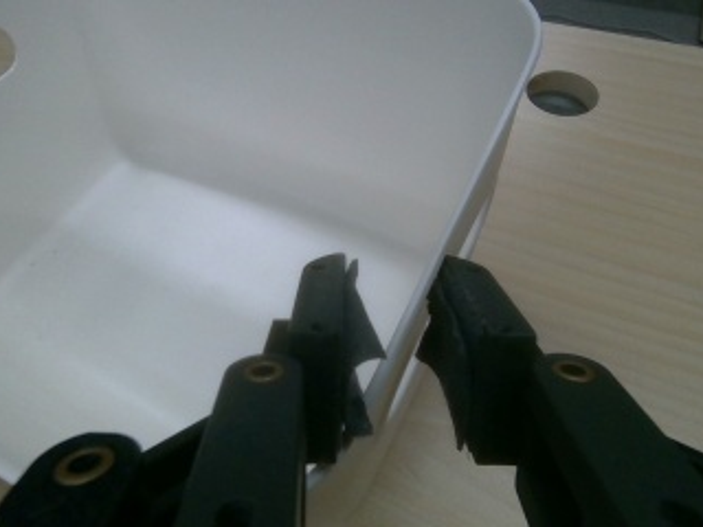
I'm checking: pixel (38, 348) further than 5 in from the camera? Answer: yes
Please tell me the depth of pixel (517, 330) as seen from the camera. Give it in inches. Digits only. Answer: 2.9
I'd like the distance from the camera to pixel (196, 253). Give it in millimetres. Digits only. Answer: 278
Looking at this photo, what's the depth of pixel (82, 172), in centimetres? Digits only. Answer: 29.6
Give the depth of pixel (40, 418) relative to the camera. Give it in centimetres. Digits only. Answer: 22.4
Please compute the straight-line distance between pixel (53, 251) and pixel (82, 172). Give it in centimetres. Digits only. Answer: 5.2
